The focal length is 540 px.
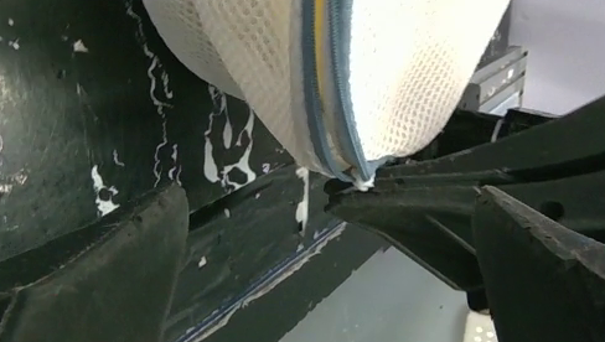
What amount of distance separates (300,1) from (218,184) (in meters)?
0.170

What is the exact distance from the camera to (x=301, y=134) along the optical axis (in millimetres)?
174

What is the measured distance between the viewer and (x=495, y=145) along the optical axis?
202mm

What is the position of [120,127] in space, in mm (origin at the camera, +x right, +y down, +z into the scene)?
(-81, -20, 245)

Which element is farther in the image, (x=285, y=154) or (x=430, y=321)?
(x=430, y=321)

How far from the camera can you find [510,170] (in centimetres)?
19.5

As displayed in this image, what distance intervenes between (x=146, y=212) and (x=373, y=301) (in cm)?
41.7

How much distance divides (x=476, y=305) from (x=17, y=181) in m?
0.193

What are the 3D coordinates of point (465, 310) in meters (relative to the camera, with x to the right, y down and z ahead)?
(0.233, 0.198, 0.766)

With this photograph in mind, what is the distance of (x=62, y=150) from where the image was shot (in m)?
0.226

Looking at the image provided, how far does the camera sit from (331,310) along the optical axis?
0.445m

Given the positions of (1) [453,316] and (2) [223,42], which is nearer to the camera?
(2) [223,42]

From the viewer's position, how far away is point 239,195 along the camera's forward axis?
32.6 cm

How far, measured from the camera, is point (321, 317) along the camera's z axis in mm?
435

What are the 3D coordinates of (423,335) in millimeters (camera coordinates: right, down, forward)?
(145, 195, 647)

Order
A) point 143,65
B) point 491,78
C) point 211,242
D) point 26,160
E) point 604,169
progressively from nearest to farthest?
point 604,169 < point 26,160 < point 143,65 < point 211,242 < point 491,78

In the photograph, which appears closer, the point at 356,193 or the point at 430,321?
the point at 356,193

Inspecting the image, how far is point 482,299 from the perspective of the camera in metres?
0.228

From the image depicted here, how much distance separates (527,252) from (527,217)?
1.1 cm

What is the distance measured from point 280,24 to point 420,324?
21.22 inches

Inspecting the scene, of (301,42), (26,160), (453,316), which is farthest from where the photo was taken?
(453,316)

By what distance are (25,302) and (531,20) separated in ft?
2.475

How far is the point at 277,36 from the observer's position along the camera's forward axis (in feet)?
0.523
